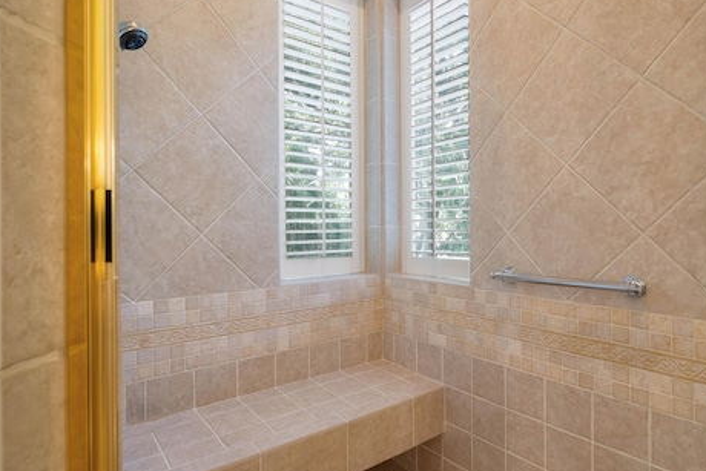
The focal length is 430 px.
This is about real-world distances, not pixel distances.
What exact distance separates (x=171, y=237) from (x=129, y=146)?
0.33 meters

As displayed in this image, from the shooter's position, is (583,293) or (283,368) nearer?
(583,293)

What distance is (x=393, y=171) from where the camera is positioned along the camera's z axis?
2039mm

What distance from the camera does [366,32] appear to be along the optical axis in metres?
2.09

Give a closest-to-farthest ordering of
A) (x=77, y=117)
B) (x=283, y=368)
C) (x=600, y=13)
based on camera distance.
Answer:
(x=77, y=117)
(x=600, y=13)
(x=283, y=368)

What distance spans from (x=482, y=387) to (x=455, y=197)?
754mm

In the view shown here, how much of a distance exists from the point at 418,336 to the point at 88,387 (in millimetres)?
1615

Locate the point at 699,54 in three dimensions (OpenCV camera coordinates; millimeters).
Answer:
(864, -452, 995)

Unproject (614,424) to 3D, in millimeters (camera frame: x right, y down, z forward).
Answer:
(757, 542, 1205)

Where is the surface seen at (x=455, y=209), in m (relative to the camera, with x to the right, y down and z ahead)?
(0.44, -0.11, 1.79)

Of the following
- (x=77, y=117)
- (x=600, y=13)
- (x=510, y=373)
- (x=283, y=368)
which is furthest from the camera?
(x=283, y=368)

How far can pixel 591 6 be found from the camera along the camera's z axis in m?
1.20

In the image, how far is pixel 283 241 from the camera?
73.8 inches

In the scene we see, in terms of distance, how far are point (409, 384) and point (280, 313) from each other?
23.7 inches

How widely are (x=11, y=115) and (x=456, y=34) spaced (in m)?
1.77

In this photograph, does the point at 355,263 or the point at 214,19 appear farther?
the point at 355,263

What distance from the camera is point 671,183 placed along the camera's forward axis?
3.48 feet

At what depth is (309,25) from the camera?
6.35 feet

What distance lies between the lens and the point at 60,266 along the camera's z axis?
1.13 feet

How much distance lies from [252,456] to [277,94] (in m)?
1.31

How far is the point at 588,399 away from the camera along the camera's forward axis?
1.26 m

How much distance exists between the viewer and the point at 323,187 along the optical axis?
6.46ft

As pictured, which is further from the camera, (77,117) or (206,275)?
(206,275)
